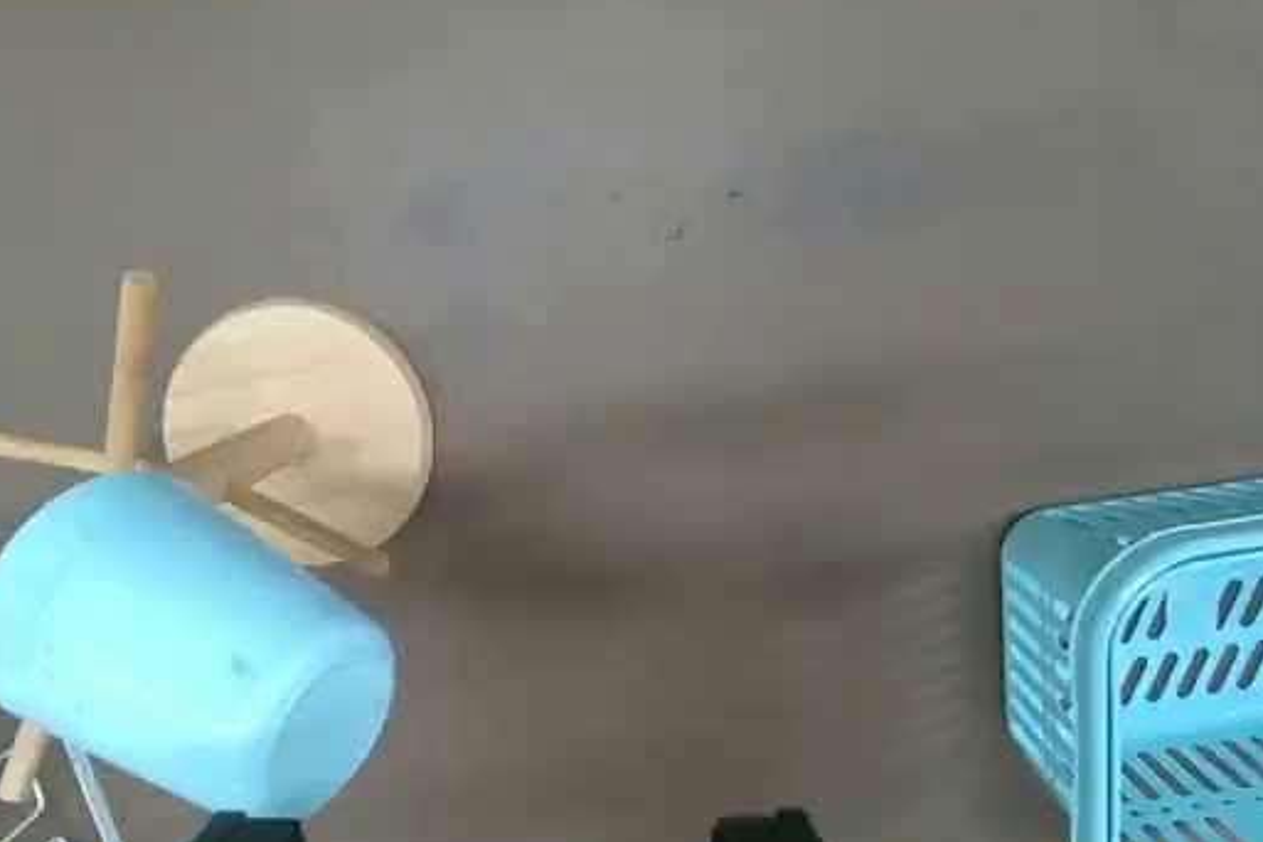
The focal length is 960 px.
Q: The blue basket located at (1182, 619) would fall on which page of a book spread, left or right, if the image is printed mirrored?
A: left
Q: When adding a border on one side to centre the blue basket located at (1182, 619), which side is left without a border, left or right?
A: left
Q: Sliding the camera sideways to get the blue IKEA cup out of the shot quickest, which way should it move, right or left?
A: right
